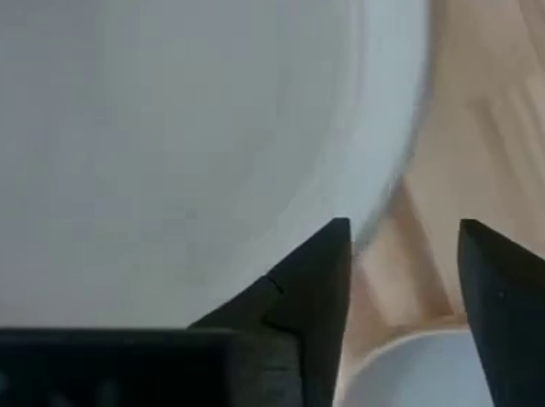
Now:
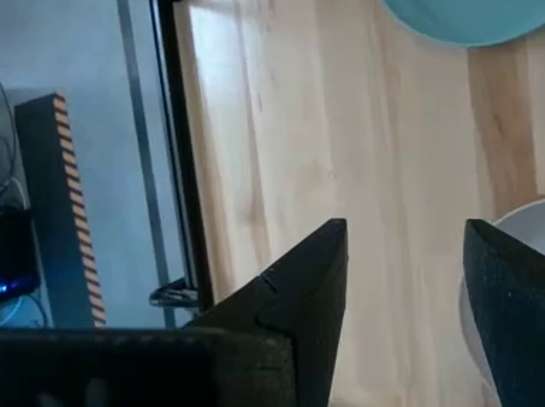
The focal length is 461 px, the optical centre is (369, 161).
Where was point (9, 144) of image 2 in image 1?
out of view
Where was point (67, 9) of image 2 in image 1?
out of view
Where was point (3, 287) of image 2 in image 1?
out of view
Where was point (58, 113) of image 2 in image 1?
out of view
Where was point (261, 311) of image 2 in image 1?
on the gripper
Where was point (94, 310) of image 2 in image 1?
out of view
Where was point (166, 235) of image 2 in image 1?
hidden
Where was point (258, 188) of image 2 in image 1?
hidden
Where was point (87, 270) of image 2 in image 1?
out of view
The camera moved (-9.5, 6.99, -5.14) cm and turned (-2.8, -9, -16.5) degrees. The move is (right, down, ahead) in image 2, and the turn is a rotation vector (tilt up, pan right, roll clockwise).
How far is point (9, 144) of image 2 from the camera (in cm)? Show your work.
Match in image 1: out of view, so can't triangulate
Depth by eye ≈ 251.0 cm
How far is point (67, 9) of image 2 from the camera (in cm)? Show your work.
Match in image 1: out of view, so can't triangulate
Depth by eye ≈ 209.2 cm
